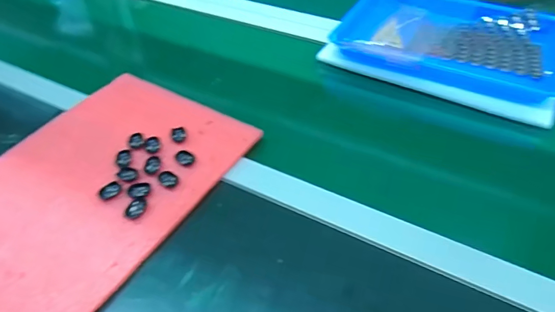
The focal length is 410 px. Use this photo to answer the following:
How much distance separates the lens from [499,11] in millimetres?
722

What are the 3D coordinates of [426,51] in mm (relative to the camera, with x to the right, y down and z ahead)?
(234, -164, 643)

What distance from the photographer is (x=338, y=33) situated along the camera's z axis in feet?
2.159

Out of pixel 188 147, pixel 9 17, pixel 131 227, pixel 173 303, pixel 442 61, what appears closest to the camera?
pixel 173 303

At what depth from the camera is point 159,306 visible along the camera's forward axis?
1.247ft

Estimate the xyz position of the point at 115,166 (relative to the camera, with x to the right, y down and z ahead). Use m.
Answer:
(-0.194, 0.013, 0.491)

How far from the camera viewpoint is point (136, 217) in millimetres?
441

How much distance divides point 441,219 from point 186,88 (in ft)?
2.430

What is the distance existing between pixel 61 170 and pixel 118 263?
148mm

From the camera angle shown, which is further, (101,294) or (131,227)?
(131,227)

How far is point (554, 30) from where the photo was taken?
26.21 inches

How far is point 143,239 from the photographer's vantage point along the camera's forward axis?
424 millimetres

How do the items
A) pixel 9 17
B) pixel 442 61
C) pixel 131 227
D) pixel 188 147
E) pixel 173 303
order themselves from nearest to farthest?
pixel 173 303, pixel 131 227, pixel 188 147, pixel 442 61, pixel 9 17

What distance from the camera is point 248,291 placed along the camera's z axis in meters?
0.396

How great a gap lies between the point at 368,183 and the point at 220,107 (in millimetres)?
426

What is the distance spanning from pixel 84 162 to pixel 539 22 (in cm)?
73.4

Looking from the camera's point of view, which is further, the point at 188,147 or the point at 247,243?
the point at 188,147

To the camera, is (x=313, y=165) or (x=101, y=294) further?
(x=313, y=165)

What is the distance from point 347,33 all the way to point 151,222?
42.3 cm

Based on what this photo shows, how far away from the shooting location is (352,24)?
67.3cm

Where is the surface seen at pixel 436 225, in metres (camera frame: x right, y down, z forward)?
(0.415, 0.180, 1.067)

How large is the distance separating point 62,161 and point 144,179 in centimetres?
10.1

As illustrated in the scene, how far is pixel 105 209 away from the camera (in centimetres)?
44.7
